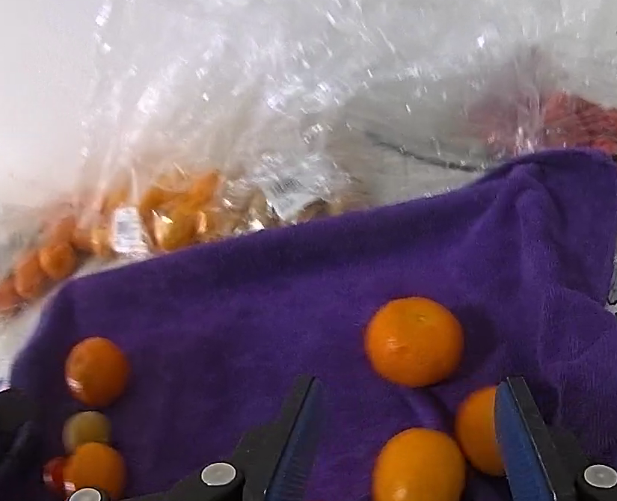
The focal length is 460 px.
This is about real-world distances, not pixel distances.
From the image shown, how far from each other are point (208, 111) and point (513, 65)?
22.6 cm

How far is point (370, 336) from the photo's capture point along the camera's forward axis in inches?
7.51

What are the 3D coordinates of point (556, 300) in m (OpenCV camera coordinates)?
(0.094, 0.019, 0.158)

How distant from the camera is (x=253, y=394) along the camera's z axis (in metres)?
0.221

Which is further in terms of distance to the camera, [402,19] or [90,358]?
[90,358]

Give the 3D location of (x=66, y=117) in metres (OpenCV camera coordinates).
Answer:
(-0.260, -0.137, 0.423)

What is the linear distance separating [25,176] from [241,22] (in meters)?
0.341

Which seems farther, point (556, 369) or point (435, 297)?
point (435, 297)

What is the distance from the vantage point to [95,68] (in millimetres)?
317

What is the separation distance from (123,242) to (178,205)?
6.9cm

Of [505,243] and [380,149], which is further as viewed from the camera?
[380,149]

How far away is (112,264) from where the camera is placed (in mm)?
397

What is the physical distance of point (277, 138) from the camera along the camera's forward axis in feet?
0.955

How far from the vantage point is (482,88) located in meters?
0.226

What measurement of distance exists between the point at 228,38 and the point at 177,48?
1.57 inches

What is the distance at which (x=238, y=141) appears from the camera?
0.347 meters

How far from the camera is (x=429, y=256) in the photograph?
238 mm
